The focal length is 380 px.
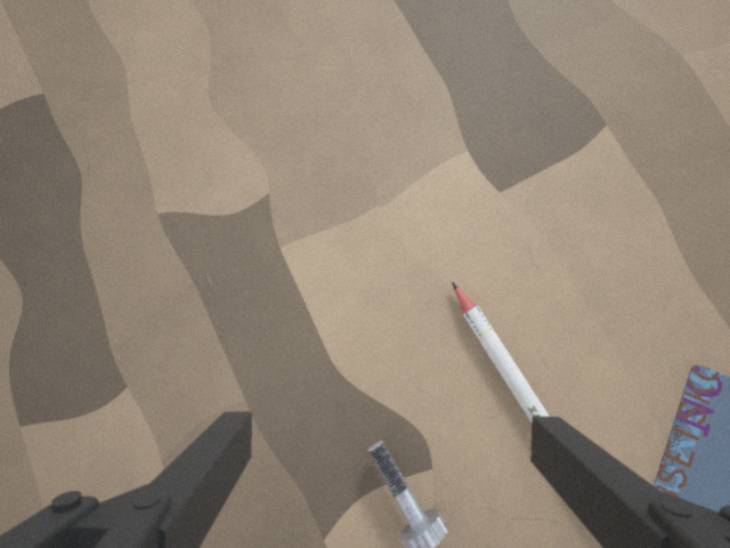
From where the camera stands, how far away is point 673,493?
0.155 metres

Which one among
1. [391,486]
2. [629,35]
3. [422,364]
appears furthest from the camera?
[629,35]

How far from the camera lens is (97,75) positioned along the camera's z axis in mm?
229

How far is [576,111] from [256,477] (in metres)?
0.238

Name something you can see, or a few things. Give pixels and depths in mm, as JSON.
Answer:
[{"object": "bolt", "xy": [421, 524], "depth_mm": 151}, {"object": "pen", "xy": [500, 356], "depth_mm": 166}]

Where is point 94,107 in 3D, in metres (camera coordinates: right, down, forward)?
(-0.161, -0.099, 0.224)

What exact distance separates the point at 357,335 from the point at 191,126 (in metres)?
0.152

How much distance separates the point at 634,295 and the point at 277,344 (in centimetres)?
16.8

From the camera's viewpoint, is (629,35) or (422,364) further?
(629,35)

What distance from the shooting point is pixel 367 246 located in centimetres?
19.0

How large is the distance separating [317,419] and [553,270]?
0.131 m

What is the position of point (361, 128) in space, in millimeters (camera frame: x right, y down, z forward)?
(-2, -79, 204)

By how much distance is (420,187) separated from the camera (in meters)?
0.194

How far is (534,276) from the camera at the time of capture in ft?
0.587

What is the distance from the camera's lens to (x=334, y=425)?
0.573ft

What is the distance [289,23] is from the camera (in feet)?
0.730

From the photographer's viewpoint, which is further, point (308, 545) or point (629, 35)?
point (629, 35)

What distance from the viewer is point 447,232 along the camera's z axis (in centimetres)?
18.8
